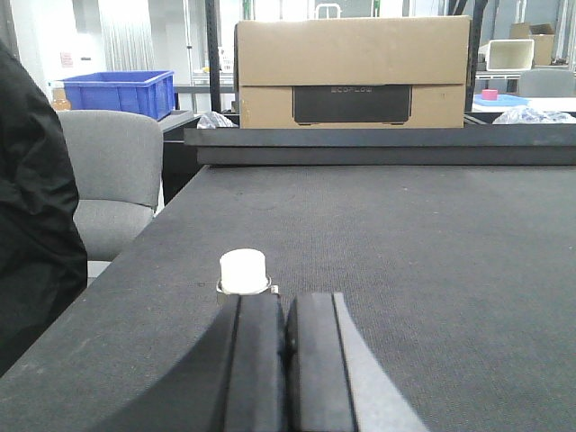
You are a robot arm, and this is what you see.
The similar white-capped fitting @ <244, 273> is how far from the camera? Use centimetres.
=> I'd say 35.5 centimetres.
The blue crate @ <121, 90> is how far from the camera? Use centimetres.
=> I'd say 169.4 centimetres.
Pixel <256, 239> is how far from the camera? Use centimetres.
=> I'd say 56.5 centimetres.
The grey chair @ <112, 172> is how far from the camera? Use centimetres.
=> I'd say 134.1 centimetres.
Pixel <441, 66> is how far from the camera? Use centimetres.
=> I'd say 91.7 centimetres.
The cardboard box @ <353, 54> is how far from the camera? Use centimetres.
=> I'd say 91.3 centimetres.
